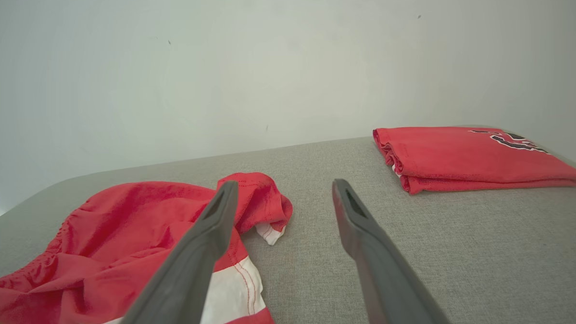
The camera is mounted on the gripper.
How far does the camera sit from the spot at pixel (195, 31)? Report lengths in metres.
0.583 metres
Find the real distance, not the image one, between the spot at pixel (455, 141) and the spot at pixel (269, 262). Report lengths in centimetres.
30.5 centimetres
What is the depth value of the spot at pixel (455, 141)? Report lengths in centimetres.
33.1 centimetres
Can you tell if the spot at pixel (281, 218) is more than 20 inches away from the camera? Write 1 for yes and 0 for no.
0
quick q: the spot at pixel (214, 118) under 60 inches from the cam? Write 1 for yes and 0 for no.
1
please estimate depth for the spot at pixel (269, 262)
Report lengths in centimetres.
22.4 centimetres
